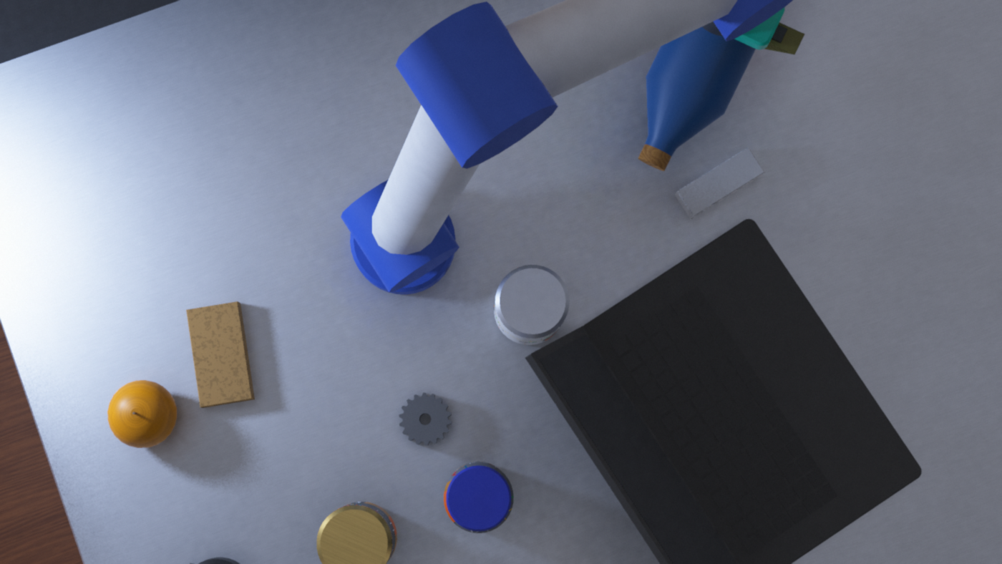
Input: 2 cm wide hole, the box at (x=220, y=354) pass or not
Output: no
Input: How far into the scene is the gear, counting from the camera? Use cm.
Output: 166 cm
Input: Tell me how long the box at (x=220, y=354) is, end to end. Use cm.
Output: 10 cm
